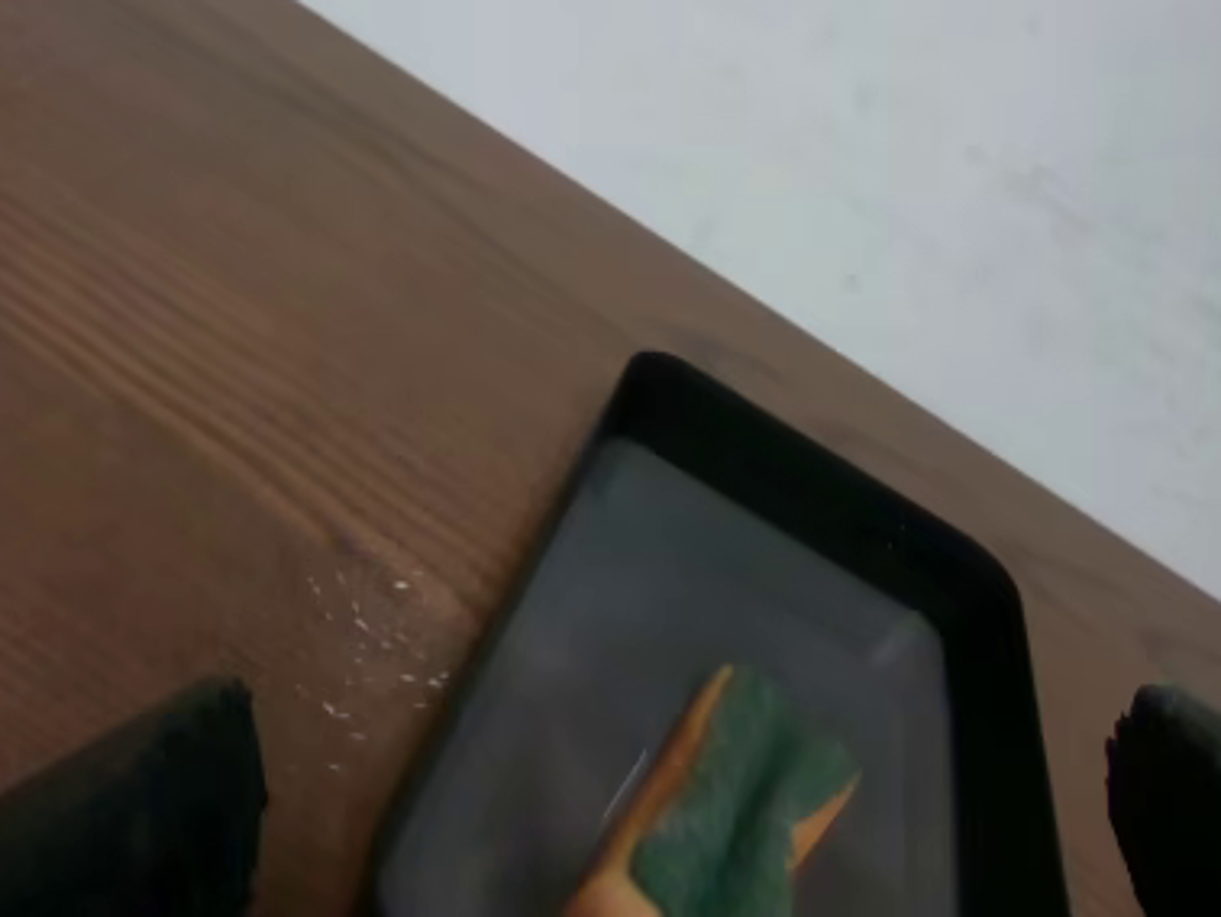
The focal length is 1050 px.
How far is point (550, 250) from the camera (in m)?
0.543
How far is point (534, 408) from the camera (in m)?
0.427
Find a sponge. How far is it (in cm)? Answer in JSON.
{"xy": [751, 783], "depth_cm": 29.0}
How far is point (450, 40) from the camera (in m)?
0.603
